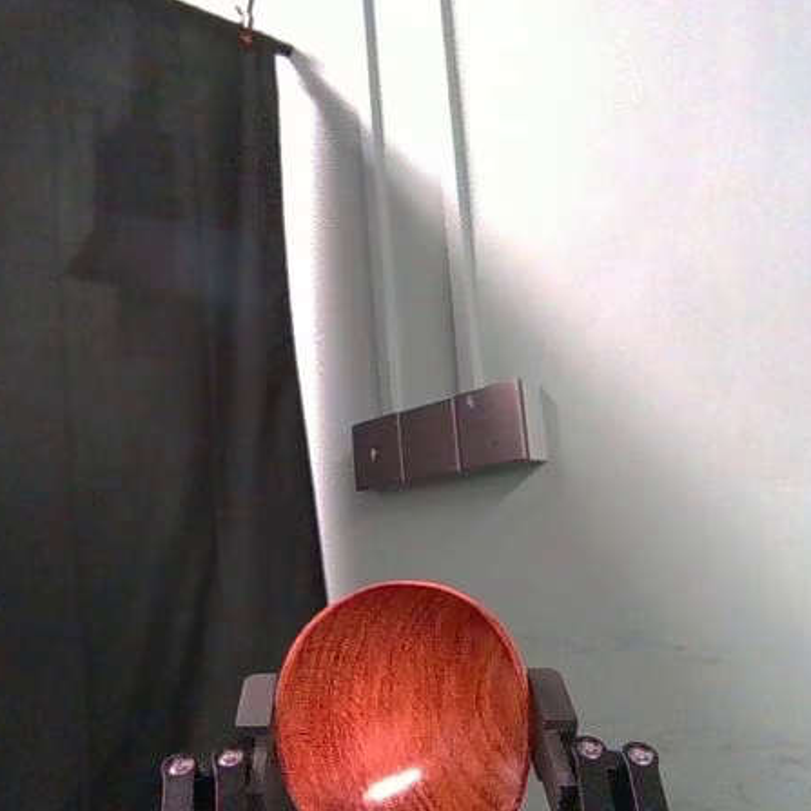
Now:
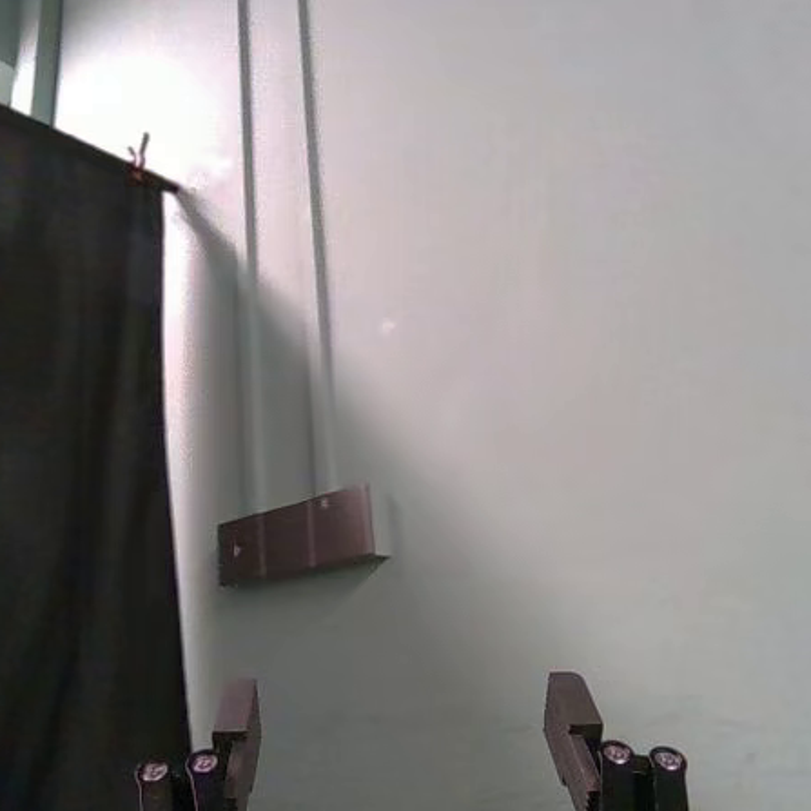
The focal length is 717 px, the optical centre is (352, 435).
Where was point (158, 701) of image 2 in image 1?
[300, 606]
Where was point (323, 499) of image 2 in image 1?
[469, 397]
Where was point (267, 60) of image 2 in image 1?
out of view
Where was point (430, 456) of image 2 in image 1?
[595, 346]
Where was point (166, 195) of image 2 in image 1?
[278, 58]
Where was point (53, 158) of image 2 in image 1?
[157, 27]
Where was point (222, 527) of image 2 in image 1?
[357, 427]
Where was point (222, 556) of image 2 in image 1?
[358, 459]
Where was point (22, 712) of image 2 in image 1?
[169, 614]
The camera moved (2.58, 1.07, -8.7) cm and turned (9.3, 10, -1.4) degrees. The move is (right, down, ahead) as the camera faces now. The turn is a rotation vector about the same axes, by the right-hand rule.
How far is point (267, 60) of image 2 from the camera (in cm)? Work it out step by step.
Same point in image 1: out of view, so can't triangulate
Depth by eye ~ 117.7 cm
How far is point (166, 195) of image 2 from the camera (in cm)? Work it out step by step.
Same point in image 1: (278, 58)
Lens distortion: small
Without the rotation = (278, 58) rotated by (-9.3, -10, 1.4) degrees = (165, 184)
Shift in y = 184 - 195 = -11 px
Pixels from centre = 184 - 435 = -251 px
Depth = (focal length * move down - pixels from centre * move ahead) / shift = (717 * 1.07 - (-251) * (-8.7)) / (-11) = (767.19 - 2183.7) / (-11) = -1416.51 / (-11) = 128.8 cm
